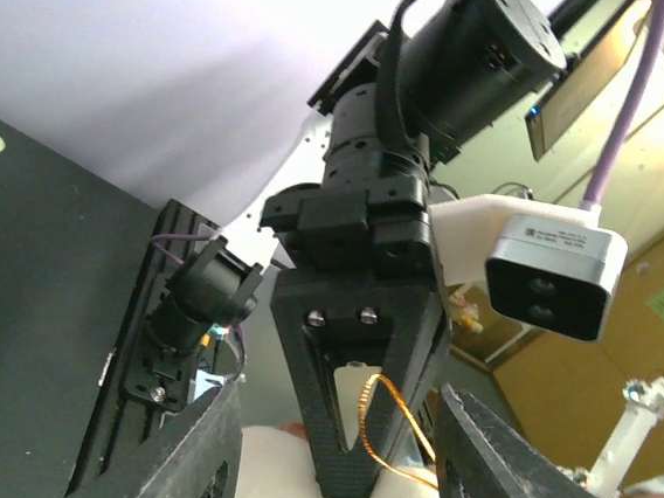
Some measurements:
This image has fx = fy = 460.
I'd like the distance from the camera to the spot at pixel (x=451, y=477). [centimeters] 8.3
I'd like the distance from the camera to the spot at pixel (x=599, y=120). [centimeters] 238.2
I'd like the distance from the camera to the spot at pixel (x=458, y=257). [centimeters] 19.1
